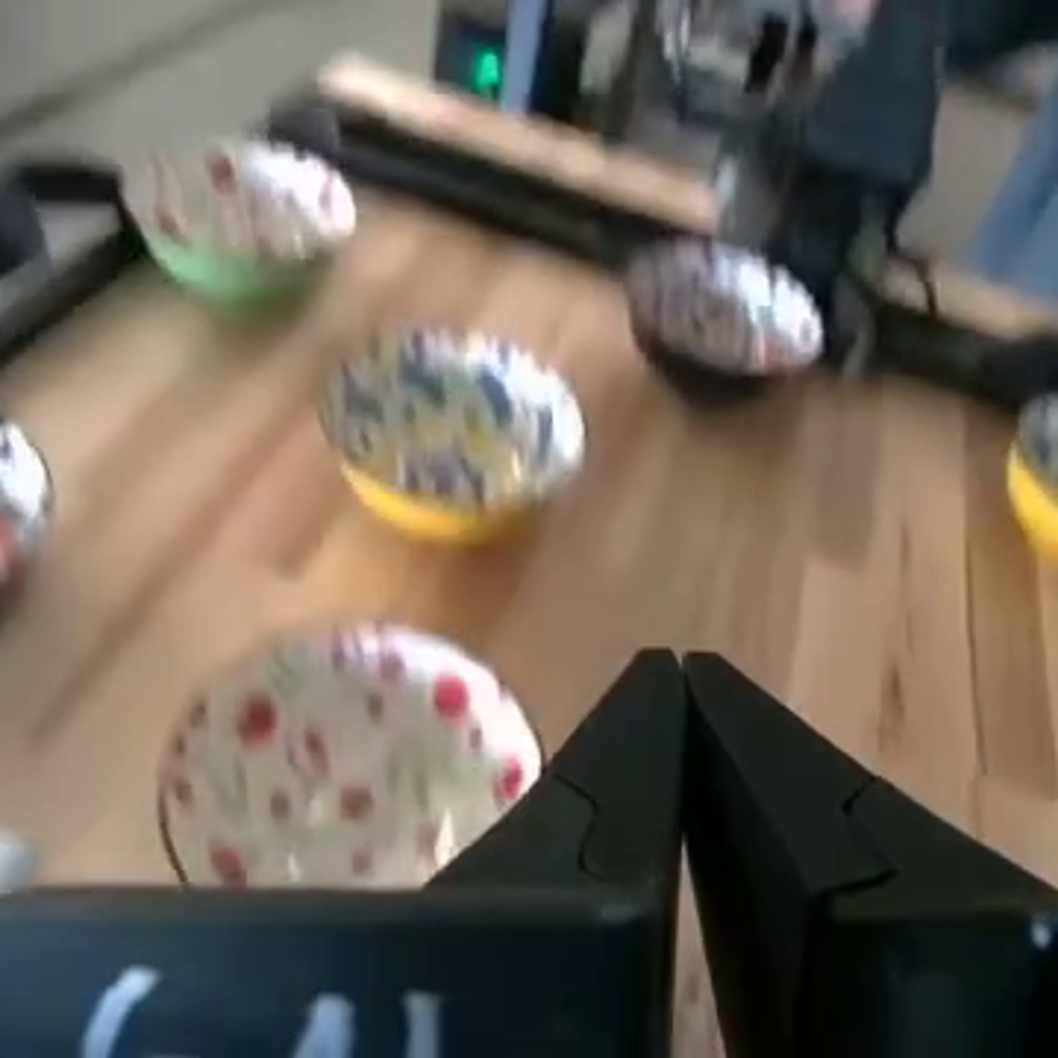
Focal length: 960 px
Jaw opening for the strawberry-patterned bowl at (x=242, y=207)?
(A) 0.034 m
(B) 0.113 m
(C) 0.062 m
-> B
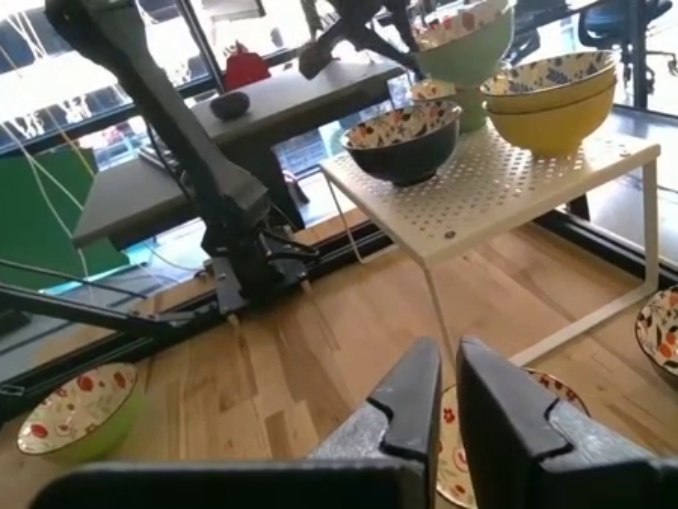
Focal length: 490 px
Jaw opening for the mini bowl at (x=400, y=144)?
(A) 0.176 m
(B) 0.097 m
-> B
